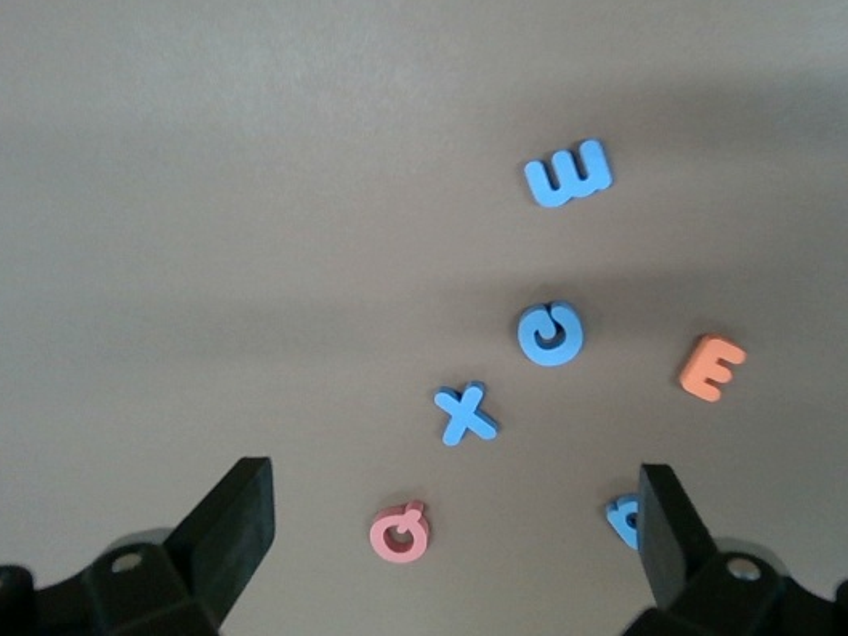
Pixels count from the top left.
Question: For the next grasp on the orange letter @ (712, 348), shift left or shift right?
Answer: right

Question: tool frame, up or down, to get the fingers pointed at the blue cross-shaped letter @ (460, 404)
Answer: down

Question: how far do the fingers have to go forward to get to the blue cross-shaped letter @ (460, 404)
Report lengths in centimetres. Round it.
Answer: 16cm

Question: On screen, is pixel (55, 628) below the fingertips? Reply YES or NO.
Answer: YES

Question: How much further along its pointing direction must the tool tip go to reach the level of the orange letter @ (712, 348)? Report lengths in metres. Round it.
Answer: 0.15m

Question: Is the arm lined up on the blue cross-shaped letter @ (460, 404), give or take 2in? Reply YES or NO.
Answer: YES

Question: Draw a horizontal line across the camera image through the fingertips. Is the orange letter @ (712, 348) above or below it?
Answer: above

